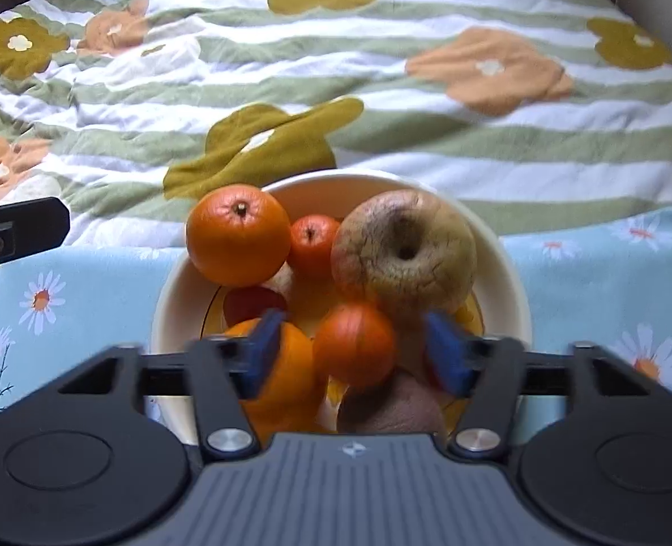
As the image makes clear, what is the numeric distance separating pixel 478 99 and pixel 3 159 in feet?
3.10

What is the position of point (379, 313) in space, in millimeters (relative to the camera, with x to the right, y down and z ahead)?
(20, 18, 190)

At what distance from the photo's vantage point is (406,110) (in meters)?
0.56

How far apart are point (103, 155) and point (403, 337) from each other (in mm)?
670

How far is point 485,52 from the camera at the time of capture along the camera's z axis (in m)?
0.64

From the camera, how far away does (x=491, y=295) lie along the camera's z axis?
217 millimetres

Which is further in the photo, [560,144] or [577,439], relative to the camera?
[560,144]

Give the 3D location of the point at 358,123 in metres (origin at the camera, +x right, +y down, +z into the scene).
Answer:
(0.030, -0.204, 0.552)

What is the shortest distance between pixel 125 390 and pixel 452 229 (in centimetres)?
15.9

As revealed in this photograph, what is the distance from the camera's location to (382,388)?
183 mm

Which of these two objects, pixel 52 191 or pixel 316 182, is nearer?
pixel 316 182

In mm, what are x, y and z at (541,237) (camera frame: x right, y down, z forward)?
(143, -22, 270)

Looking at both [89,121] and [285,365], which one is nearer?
[285,365]

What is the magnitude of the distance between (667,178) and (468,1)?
0.58 metres

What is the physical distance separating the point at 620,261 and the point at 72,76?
1095 millimetres

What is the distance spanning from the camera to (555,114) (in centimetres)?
55.0

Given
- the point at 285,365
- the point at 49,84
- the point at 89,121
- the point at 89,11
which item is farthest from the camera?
the point at 89,11

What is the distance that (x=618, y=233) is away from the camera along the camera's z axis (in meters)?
0.27

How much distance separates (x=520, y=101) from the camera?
57.1 cm

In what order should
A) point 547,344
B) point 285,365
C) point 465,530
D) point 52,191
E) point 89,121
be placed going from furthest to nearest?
point 89,121 → point 52,191 → point 547,344 → point 285,365 → point 465,530

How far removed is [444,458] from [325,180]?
0.22 metres

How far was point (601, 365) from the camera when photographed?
0.08m

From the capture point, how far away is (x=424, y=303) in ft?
0.62
